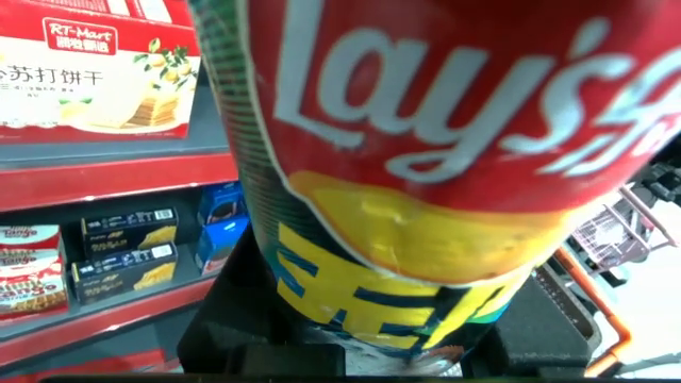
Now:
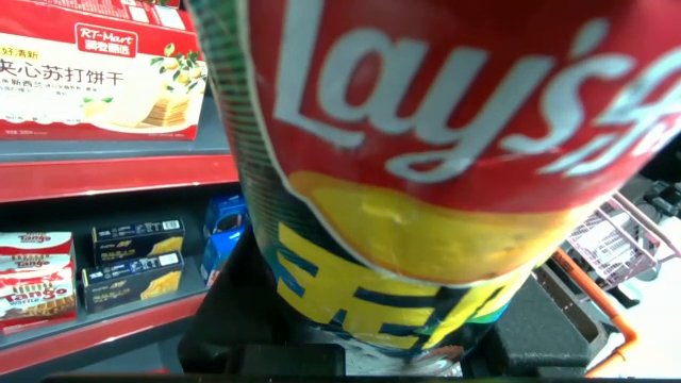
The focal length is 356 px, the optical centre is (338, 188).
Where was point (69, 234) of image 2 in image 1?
[57, 227]
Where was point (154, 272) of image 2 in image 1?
[148, 265]
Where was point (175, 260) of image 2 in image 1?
[168, 252]
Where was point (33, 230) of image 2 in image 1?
[17, 223]
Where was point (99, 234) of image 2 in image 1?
[89, 225]
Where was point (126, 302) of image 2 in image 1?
[119, 293]
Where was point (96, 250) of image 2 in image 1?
[86, 242]
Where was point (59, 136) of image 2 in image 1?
[34, 140]
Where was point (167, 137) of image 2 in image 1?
[155, 137]
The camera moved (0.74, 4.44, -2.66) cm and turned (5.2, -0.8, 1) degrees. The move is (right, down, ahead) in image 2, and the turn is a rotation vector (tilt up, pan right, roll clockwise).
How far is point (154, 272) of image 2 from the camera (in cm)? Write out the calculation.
Match in image 1: (148, 265)
Lens distortion: small
Corrected for the turn = (148, 265) rotated by (-5.2, 0.8, -1) degrees = (151, 302)
Shift in y = 302 - 272 = 30 px
Pixels from centre = 302 - 188 = 114 px
Depth = (focal length * move down - pixels from centre * move ahead) / shift = (356 * 4.44 - 114 * (-2.66)) / 30 = (1580.64 - (-303.24)) / 30 = 1883.88 / 30 = 62.8 cm
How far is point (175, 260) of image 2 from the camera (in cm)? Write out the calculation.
Match in image 1: (168, 252)
Lens distortion: small
Corrected for the turn = (168, 252) rotated by (-5.2, 0.8, -1) degrees = (172, 288)
Shift in y = 288 - 260 = 28 px
Pixels from centre = 288 - 188 = 100 px
Depth = (focal length * move down - pixels from centre * move ahead) / shift = (356 * 4.44 - 100 * (-2.66)) / 28 = (1580.64 - (-266)) / 28 = 1846.64 / 28 = 66.0 cm
